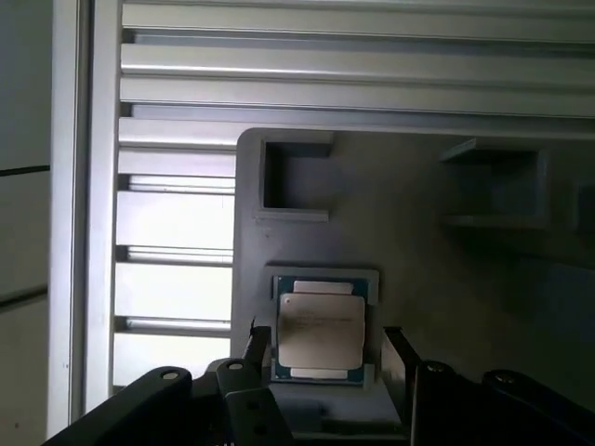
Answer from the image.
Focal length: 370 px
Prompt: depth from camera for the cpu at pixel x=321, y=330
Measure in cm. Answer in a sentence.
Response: Seen from the camera, the cpu at pixel x=321, y=330 lies at a depth of 18 cm.

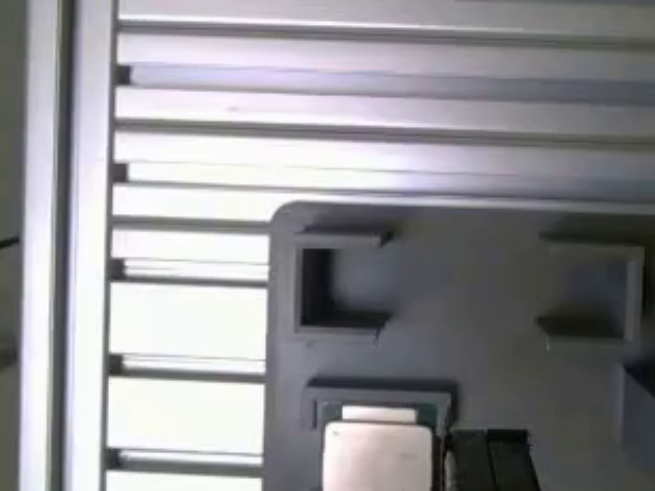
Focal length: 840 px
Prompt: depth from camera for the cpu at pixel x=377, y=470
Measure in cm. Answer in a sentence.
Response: Seen from the camera, the cpu at pixel x=377, y=470 lies at a depth of 33 cm.

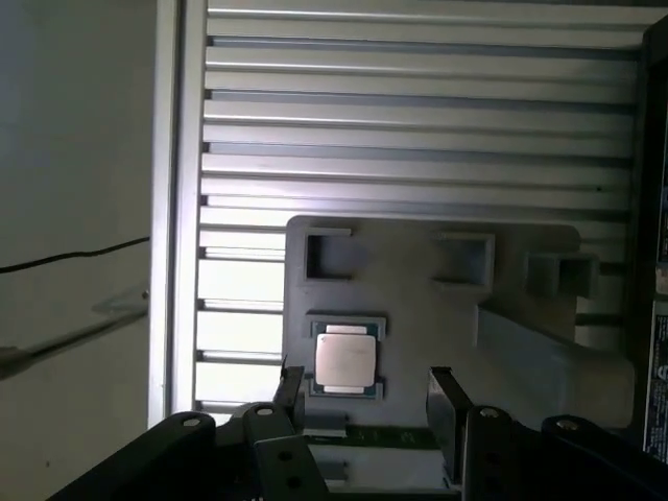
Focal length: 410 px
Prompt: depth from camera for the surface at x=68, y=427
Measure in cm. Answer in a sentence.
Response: Seen from the camera, the surface at x=68, y=427 lies at a depth of 118 cm.

